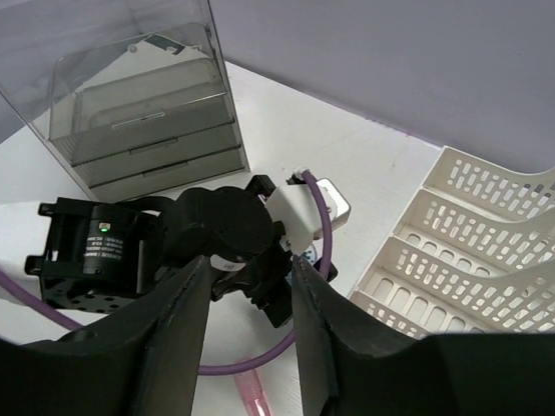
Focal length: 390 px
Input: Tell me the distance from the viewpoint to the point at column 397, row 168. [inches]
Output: Its depth is about 25 inches.
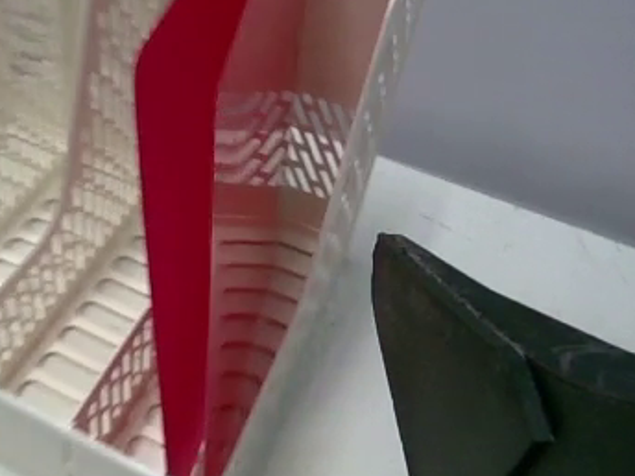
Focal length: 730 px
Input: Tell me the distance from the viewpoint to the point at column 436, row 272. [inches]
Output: Its depth is about 5 inches.
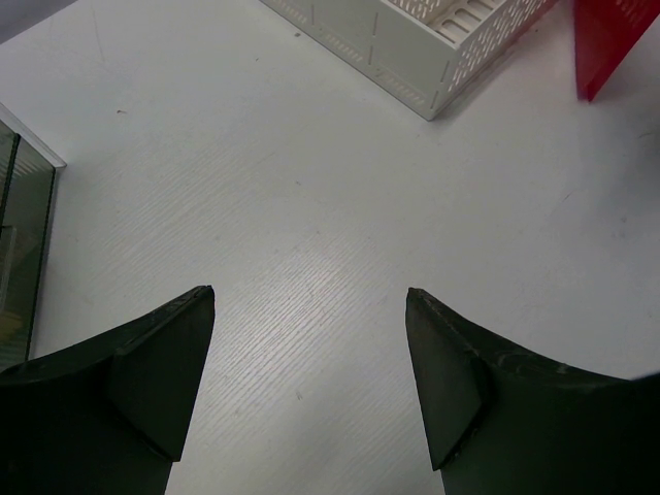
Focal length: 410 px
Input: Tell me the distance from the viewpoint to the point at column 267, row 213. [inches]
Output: Its depth is about 15 inches.
